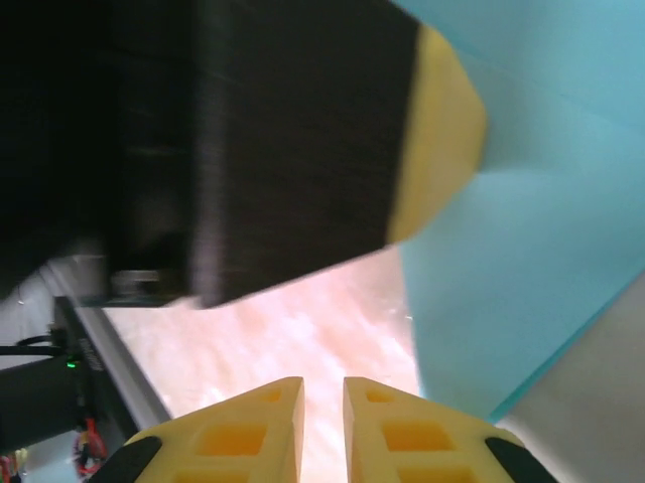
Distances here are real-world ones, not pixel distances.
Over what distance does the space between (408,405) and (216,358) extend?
14.0 centimetres

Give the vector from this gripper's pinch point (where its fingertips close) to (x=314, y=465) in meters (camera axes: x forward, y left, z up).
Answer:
(0.055, 0.004, -0.048)

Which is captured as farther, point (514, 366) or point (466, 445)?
point (514, 366)

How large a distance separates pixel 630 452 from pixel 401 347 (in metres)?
0.06

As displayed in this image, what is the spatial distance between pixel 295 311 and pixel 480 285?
0.07m

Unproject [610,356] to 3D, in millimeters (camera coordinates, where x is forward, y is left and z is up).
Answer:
(82, -60, -23)

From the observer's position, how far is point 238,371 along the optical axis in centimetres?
18.1

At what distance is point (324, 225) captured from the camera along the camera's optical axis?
6.3 centimetres

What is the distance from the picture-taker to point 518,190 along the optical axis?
93 mm

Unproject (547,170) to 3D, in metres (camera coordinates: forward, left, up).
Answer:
(0.088, -0.050, 0.017)

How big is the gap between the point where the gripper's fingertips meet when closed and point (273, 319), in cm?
7.0

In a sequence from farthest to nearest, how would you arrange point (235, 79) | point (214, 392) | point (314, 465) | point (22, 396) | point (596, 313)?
1. point (22, 396)
2. point (214, 392)
3. point (314, 465)
4. point (596, 313)
5. point (235, 79)

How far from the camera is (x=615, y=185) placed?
0.08 meters

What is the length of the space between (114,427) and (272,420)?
0.29 meters

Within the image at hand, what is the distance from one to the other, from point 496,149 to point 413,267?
0.04 metres

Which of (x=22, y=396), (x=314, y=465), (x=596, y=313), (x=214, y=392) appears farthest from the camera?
(x=22, y=396)

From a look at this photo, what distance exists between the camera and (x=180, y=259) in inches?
2.54

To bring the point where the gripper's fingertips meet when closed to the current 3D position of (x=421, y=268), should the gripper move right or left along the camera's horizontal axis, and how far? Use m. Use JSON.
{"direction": "right", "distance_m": 0.027}

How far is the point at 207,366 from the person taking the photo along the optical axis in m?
0.20

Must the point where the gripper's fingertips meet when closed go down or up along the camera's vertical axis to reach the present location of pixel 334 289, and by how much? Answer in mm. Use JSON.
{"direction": "up", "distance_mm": 20}

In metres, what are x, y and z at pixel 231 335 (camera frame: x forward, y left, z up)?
(0.183, 0.042, -0.042)

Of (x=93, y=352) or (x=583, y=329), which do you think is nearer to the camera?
(x=583, y=329)

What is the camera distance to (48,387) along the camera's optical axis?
0.31 metres

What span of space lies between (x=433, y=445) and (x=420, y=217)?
0.04 meters

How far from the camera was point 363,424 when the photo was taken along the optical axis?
0.222 ft

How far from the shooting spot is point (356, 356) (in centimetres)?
13.1

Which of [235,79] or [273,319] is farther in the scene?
[273,319]
